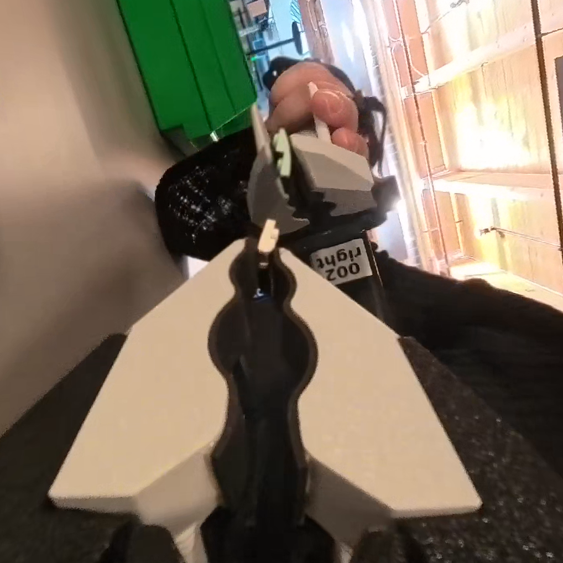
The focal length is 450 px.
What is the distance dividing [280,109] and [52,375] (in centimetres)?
18.9

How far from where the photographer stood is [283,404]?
0.268 metres

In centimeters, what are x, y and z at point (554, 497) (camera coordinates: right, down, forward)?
(4.0, 3.2, 6.6)

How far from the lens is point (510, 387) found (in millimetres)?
286

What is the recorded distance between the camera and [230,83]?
0.428m

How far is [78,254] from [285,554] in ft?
0.533

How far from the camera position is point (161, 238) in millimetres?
324

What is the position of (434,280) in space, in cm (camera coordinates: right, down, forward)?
(14.6, 0.0, 43.6)

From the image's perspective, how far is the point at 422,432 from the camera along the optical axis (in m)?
0.075

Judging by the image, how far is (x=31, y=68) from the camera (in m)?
0.193

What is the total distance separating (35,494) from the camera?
6.2cm

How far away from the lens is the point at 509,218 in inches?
196.22

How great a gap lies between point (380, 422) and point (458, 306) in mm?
349

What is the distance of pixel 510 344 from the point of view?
1.067 feet

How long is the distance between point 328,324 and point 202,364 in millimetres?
30

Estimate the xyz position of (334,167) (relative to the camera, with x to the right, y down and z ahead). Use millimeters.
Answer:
(22, -47, 187)
